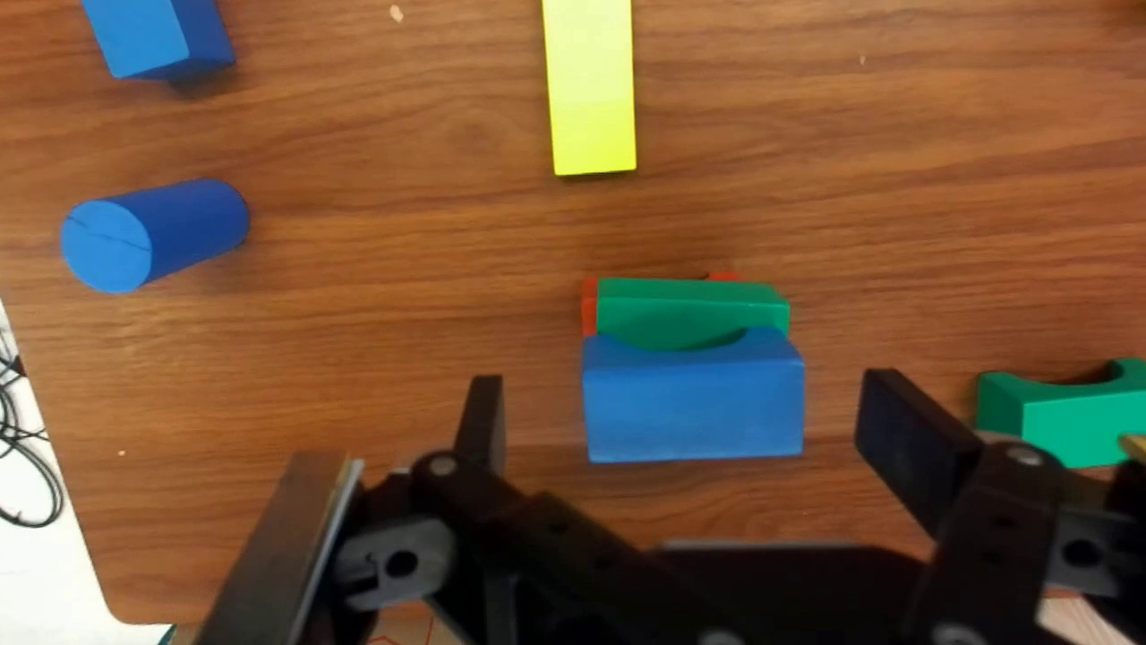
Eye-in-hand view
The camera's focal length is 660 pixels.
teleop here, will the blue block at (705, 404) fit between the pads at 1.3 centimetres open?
no
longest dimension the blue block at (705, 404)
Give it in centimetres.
6.0 centimetres
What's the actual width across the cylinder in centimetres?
3.0 centimetres
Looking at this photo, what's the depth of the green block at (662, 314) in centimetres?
20.6 centimetres
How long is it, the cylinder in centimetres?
6.5 centimetres
